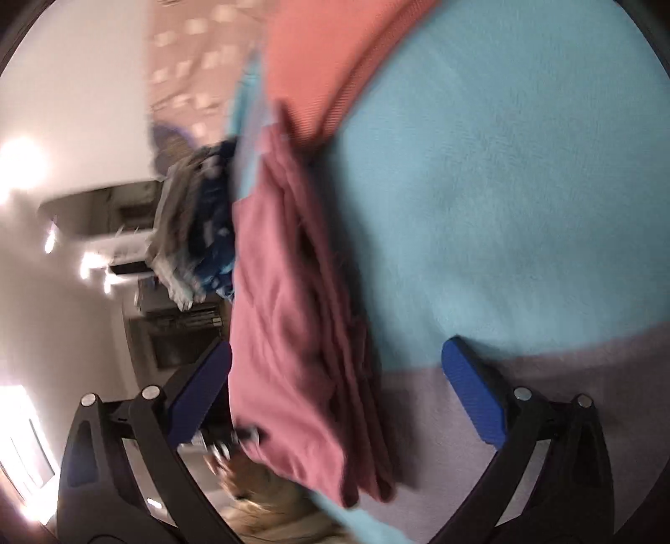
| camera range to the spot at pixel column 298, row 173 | 151 mm |
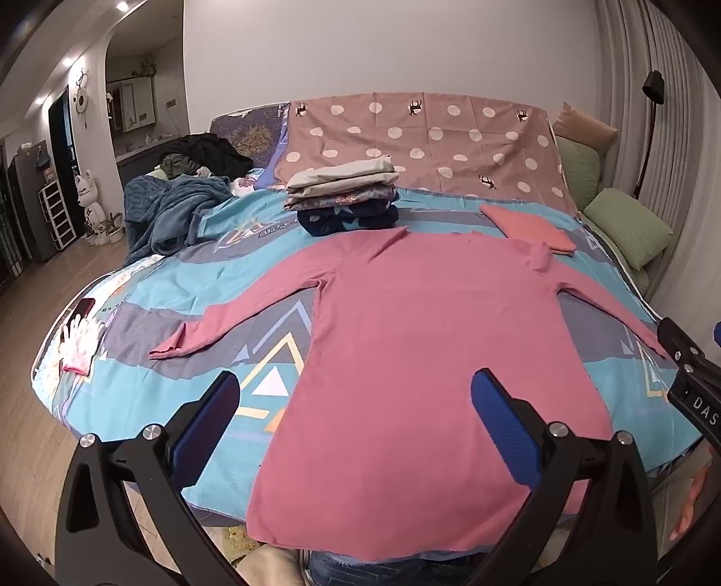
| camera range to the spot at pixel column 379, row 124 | 1161 mm |
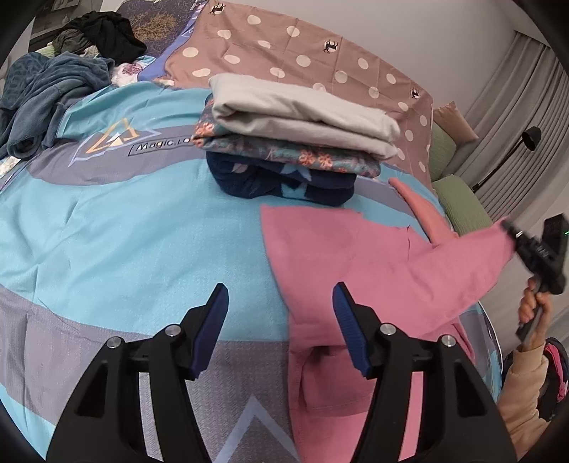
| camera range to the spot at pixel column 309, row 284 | 217 mm |
